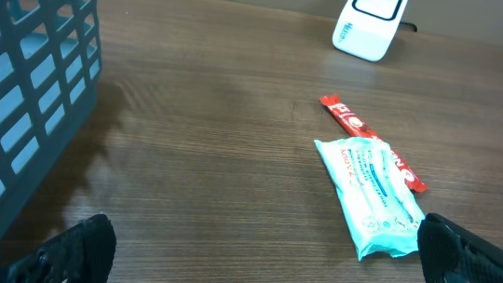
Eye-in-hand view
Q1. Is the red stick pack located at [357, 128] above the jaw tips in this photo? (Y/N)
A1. Y

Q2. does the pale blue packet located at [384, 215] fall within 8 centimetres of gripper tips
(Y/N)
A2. N

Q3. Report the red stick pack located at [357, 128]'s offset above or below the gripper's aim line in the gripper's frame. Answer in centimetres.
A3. down by 8.6

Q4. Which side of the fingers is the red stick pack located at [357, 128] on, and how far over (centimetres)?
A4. right by 10.0

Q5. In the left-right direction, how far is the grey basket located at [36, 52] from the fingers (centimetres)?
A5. left by 14.8

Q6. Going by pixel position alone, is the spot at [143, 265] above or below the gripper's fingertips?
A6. below

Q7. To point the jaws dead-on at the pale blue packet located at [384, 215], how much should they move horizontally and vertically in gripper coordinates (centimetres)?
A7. right by 9.6 and down by 10.8

